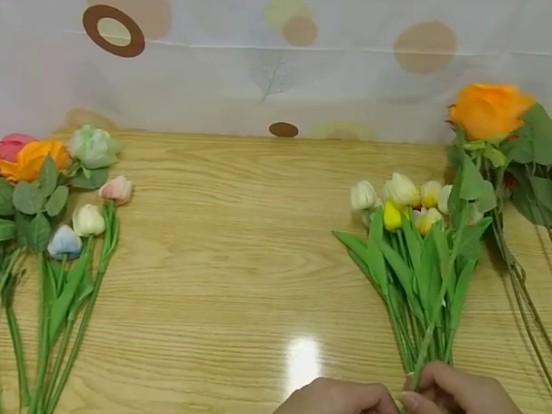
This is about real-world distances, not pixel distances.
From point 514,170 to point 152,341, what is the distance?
0.484m

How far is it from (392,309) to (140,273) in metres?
0.303

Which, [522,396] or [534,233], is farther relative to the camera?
[534,233]

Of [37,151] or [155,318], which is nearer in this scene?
[155,318]

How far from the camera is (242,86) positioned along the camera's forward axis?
1.949 feet

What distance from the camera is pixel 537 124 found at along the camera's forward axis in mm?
538

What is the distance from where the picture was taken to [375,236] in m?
0.510

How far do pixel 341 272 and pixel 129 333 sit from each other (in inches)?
9.82

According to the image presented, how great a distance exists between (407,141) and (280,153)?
0.193 metres

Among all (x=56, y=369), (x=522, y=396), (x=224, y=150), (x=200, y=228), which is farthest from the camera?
(x=224, y=150)

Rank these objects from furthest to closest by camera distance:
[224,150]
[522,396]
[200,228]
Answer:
[224,150], [200,228], [522,396]

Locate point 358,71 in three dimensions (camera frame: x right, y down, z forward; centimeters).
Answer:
(10.4, -19.0, 55.0)

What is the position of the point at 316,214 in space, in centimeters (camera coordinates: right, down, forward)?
(5.4, 1.0, 59.5)

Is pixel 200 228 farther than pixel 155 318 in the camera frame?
Yes

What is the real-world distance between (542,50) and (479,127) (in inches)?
9.03

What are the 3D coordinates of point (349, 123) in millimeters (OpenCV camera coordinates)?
(107, -135, 639)

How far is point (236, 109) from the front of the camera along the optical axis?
64.0 centimetres

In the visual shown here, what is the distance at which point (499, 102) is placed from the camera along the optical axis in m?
0.351

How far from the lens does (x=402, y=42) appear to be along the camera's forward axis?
0.504 metres

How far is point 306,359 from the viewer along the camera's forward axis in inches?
18.97

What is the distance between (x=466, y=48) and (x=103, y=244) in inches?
20.37

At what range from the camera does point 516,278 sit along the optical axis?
1.575ft

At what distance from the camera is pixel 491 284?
514mm
